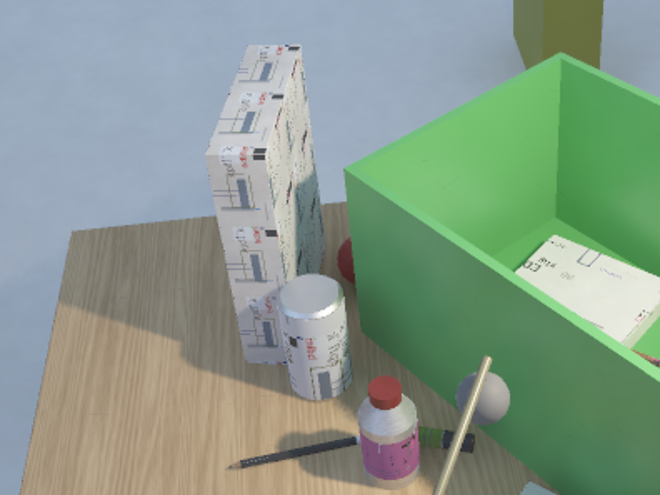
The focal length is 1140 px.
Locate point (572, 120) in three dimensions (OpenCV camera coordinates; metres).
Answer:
(0.266, -0.139, 1.259)

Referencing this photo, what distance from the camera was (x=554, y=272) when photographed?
4.117ft

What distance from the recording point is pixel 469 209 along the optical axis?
1251 mm

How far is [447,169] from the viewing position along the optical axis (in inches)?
47.05

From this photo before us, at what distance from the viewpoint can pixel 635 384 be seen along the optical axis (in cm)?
88.9

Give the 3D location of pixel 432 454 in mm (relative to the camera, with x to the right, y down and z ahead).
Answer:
(99, 200, 1111)

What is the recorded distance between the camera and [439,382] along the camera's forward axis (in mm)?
1156

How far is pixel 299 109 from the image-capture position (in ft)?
3.917

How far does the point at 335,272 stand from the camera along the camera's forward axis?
4.363ft

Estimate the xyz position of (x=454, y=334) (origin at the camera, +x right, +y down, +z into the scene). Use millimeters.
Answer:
(117, 82, 1084)

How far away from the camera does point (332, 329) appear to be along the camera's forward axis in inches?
44.00

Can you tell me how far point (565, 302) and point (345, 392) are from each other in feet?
0.830

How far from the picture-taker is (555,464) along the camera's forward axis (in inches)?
41.07
